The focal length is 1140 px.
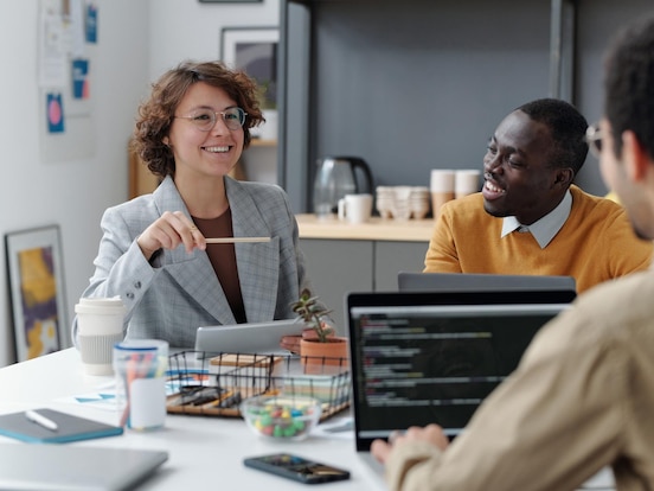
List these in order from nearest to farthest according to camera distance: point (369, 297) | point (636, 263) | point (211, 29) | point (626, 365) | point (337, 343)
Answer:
point (626, 365) < point (369, 297) < point (337, 343) < point (636, 263) < point (211, 29)

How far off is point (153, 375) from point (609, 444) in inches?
36.7

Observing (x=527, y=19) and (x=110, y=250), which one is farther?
(x=527, y=19)

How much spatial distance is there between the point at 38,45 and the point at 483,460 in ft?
12.7

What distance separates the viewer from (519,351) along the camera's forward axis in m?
1.70

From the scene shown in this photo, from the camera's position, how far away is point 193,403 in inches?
76.8

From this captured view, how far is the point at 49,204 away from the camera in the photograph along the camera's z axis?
483 centimetres

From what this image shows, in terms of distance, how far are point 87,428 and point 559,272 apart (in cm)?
121

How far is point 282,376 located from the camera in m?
2.11

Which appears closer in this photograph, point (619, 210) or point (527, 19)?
point (619, 210)

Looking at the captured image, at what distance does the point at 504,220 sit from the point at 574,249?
7.4 inches

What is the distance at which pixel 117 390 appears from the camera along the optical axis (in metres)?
1.86

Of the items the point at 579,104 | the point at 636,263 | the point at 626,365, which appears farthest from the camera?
the point at 579,104

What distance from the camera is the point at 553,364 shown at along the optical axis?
1.10 metres

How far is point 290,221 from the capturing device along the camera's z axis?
293 cm

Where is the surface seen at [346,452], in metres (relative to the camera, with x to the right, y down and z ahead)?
(0.03, 0.31, 1.71)

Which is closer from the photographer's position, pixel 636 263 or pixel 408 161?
pixel 636 263

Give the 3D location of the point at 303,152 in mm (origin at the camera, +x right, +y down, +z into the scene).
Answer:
(-95, -384, 4695)

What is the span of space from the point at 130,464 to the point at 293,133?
10.5 feet

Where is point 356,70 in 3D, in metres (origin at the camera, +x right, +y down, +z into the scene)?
(0.12, -0.72, 4.69)

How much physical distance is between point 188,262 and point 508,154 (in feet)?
2.56

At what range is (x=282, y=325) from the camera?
2367 millimetres

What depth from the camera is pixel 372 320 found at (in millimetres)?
1641
